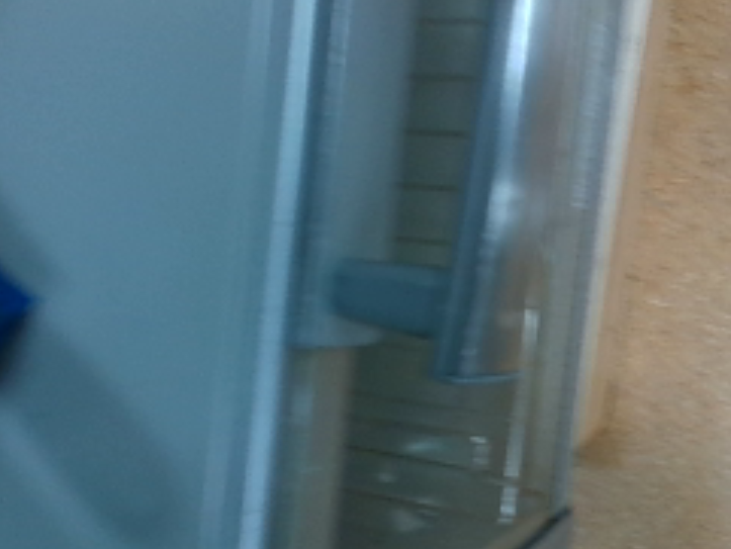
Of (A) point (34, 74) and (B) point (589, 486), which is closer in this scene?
(A) point (34, 74)

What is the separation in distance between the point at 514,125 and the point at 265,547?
10.7 centimetres

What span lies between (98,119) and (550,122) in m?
0.107

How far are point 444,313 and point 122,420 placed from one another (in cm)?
8.7

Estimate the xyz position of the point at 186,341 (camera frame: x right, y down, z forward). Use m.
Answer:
(-0.040, 0.015, 0.210)

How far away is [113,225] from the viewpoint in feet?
0.715

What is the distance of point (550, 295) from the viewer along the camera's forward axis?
33.6cm

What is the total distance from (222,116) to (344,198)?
32 millimetres

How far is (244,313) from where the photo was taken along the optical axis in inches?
8.05

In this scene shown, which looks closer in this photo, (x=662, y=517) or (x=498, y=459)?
(x=498, y=459)

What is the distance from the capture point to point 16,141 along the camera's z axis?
9.04 inches

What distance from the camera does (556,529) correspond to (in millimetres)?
331

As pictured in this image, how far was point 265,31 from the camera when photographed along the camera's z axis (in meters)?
0.202

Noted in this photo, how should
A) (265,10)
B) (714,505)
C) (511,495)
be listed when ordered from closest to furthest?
(265,10) < (511,495) < (714,505)

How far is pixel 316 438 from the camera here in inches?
8.35

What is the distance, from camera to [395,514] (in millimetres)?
305

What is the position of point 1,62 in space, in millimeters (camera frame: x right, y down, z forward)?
(-90, -52, 231)
